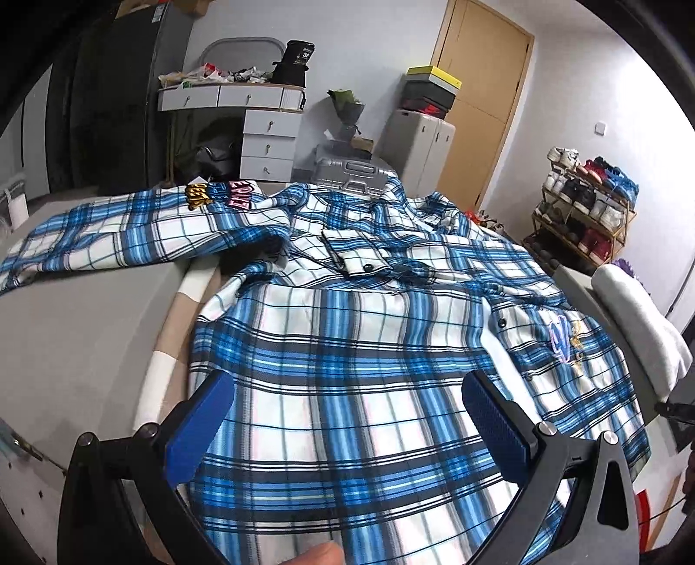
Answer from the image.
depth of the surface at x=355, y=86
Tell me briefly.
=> I'd say 1386 mm.
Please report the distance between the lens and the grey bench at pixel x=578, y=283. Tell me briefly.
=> It's about 381 mm away.
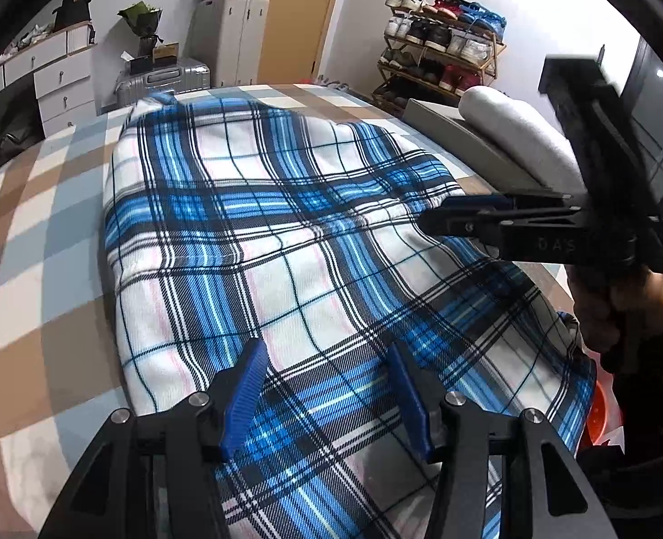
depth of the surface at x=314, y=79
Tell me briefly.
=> I'd say 1813 mm.
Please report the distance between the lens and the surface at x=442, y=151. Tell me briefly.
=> It's about 359 mm away.
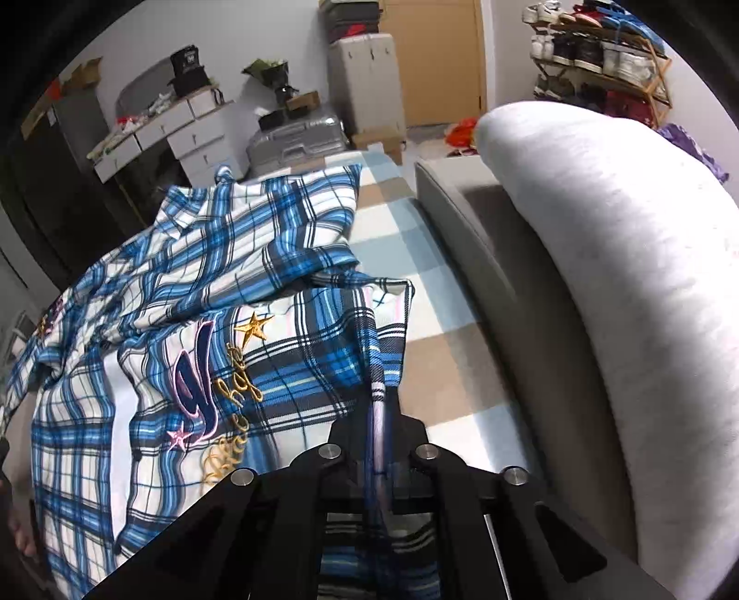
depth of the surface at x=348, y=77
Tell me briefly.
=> I'd say 947 mm.
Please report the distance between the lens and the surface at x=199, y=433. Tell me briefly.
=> It's about 151 mm away.
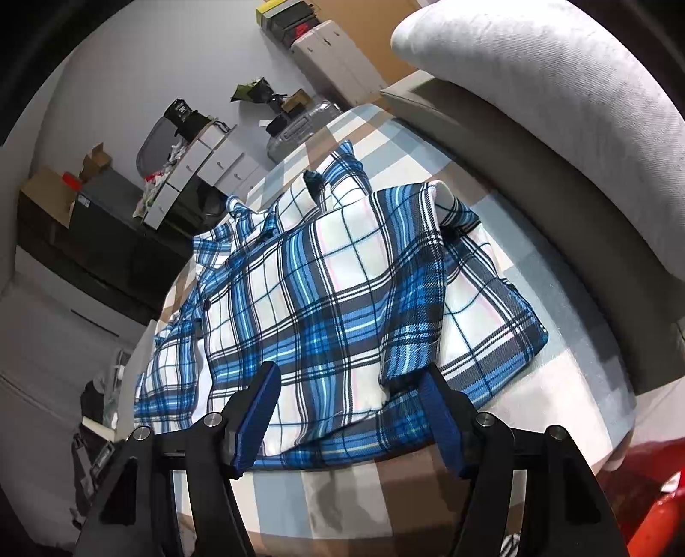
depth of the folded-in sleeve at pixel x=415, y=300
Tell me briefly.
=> I'd say 118 mm.
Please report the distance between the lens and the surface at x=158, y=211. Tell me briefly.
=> It's about 1366 mm away.
